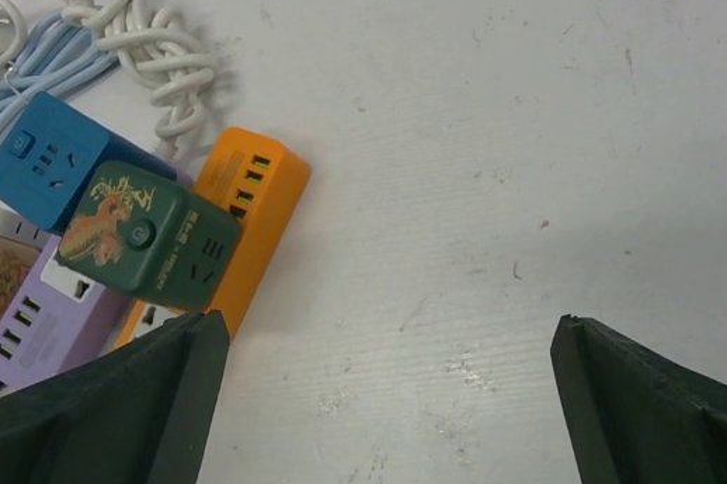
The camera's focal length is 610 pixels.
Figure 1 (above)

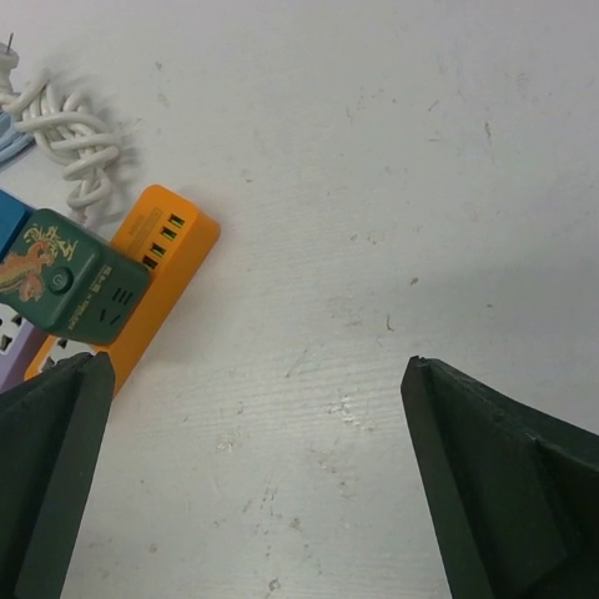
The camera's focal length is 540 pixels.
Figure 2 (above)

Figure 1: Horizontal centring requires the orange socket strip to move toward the right.
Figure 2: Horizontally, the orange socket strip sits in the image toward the left.
